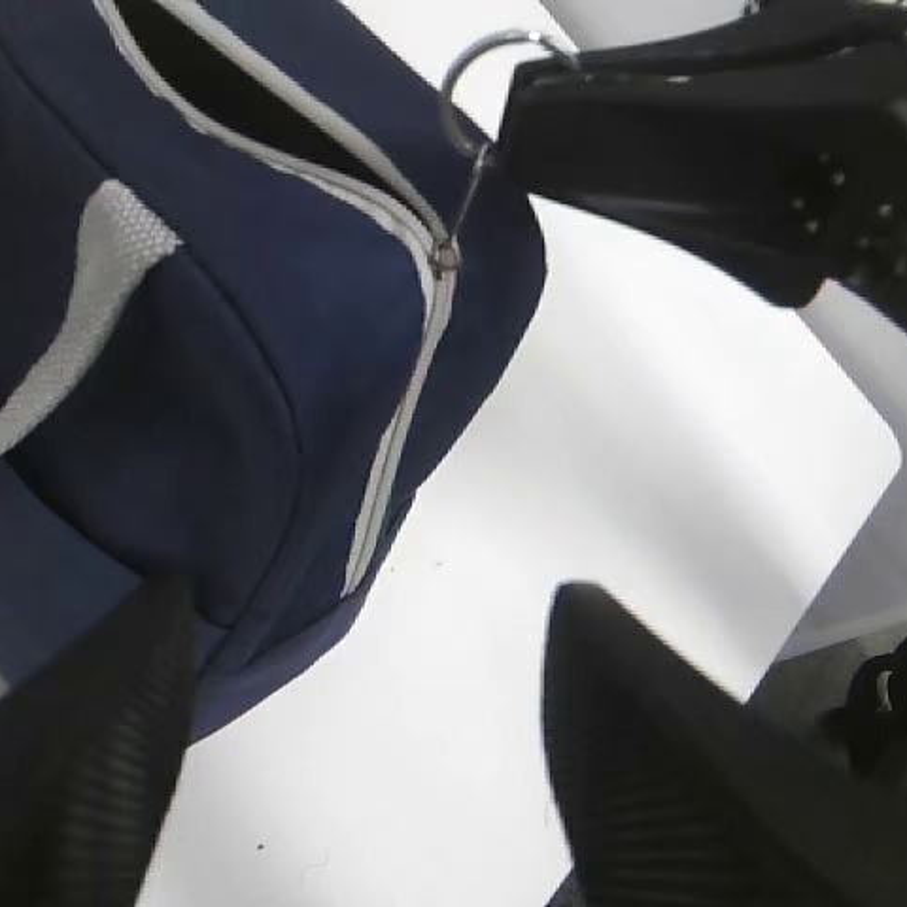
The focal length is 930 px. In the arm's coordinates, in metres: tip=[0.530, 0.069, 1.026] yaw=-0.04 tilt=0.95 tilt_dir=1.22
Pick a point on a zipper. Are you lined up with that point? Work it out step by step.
Zipper: pixel (409, 218)
Going straight down, the gripper lands at: (84, 846)
Error right in the image ~ 0.020 m
Error up in the image ~ 0.108 m
Image right, in the arm's axes = (cos(yaw), sin(yaw)) = (cos(-0.04), sin(-0.04)) = (0.999, -0.040)
Image up, in the arm's axes = (-sin(yaw), cos(yaw)) = (0.040, 0.999)
Move = error right * image right + error up * image up = 0.020 * (0.999, -0.040) + 0.108 * (0.040, 0.999) = (0.024, 0.107) m
Target = tip + move = (0.530, 0.069) + (0.024, 0.107) = (0.554, 0.176) m
Distance to move = sqrt(0.024**2 + 0.107**2) = 0.110 m
Lined up (within 0.02 m)? 0.110 >= 0.02, so no
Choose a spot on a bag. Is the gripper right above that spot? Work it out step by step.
Bag: pixel (119, 303)
Going straight down, the gripper lands at: (84, 846)
Error right in the image ~ -0.035 m, after correcting for the viewing angle (in raw pixels, the point is right of the landing spot)
Error up in the image ~ 0.084 m
Image right, in the arm's axes = (cos(yaw), sin(yaw)) = (cos(-0.04), sin(-0.04)) = (0.999, -0.040)
Image up, in the arm's axes = (-sin(yaw), cos(yaw)) = (0.040, 0.999)
Move = error right * image right + error up * image up = -0.035 * (0.999, -0.040) + 0.084 * (0.040, 0.999) = (-0.032, 0.085) m
Target = tip + move = (0.530, 0.069) + (-0.032, 0.085) = (0.498, 0.154) m
Distance to move = sqrt((-0.032)**2 + 0.085**2) = 0.091 m
Lined up (within 0.02 m)? 0.091 >= 0.02, so no
